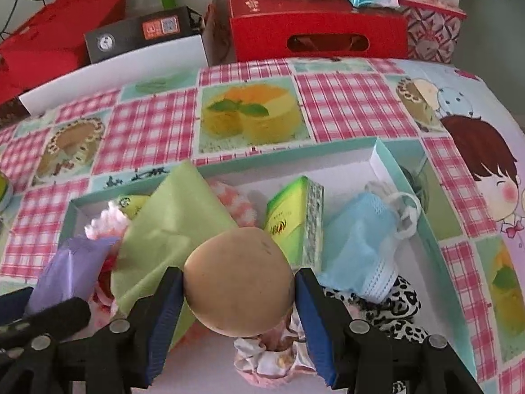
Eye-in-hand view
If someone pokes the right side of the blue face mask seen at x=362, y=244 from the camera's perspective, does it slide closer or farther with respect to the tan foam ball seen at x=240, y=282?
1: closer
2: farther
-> 1
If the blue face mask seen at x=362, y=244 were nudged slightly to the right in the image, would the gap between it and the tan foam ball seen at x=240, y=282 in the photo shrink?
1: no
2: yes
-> 1
